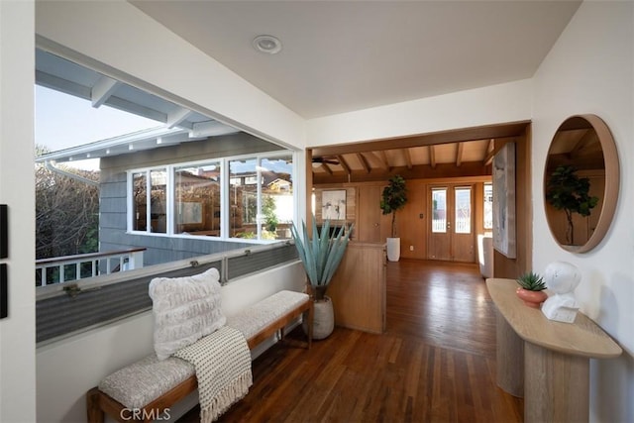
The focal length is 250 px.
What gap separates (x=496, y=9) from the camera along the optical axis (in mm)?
1419

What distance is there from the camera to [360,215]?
7582mm

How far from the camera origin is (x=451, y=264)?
6258mm

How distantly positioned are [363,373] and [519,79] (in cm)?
289

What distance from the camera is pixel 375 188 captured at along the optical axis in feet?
24.1

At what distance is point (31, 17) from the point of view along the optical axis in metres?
0.72

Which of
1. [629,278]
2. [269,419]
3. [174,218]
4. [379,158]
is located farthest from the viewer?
[379,158]

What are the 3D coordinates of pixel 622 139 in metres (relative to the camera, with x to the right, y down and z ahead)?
(1.40, -0.33, 1.13)

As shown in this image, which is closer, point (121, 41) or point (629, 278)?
point (629, 278)

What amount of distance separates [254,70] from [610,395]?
296 cm

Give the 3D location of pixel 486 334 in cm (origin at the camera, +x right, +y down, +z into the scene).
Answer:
(187, 135, 273)

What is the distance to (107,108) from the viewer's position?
7.72 ft

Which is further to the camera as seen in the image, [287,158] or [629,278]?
[287,158]

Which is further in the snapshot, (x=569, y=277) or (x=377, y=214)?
(x=377, y=214)

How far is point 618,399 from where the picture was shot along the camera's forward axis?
1140 millimetres

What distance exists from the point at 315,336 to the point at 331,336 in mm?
210

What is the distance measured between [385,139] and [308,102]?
0.94 m

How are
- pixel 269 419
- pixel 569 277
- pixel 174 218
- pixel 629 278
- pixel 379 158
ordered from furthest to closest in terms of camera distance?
1. pixel 379 158
2. pixel 174 218
3. pixel 269 419
4. pixel 569 277
5. pixel 629 278

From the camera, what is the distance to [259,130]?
7.79 feet

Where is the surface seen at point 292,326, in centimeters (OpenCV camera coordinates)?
(-28, 134, 289)

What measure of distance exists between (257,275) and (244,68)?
1.85 meters

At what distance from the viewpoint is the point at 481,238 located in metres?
5.08

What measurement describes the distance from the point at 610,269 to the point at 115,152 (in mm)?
4462
